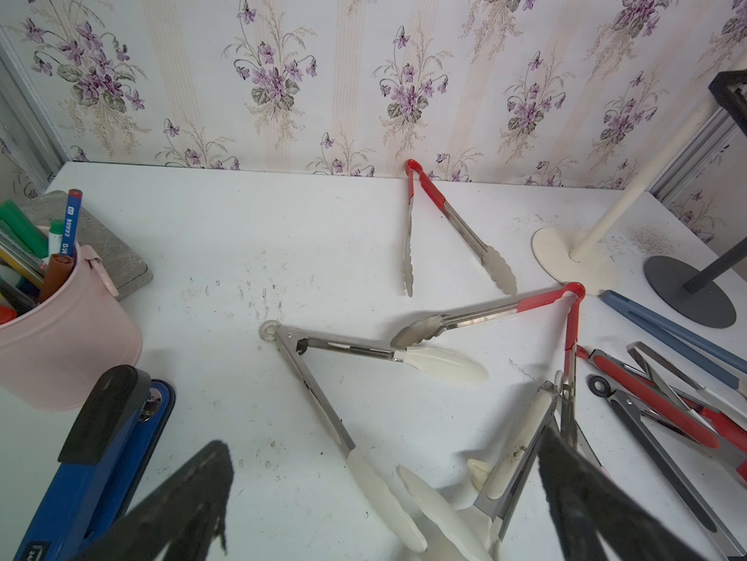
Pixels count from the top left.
The correct sideways move for the gripper to avoid the blue stapler is to the right.
The blue stapler is the target; the vertical direction the grey block at [125, 265] needs to travel in the image is down.
In terms of distance from the viewer, the grey block at [125, 265] is, compared with the blue stapler, farther.
Direction to move the gripper sideways, toward the grey block at [125, 265]: left.
